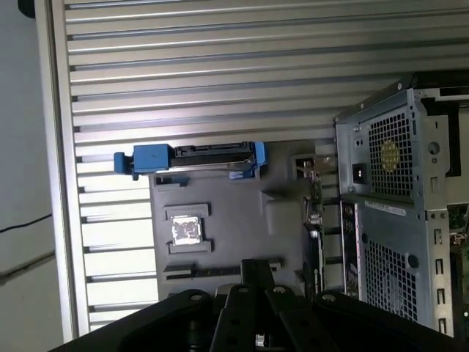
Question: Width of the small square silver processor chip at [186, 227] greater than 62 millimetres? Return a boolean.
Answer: False

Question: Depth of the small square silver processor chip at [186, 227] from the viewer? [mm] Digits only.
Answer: 359

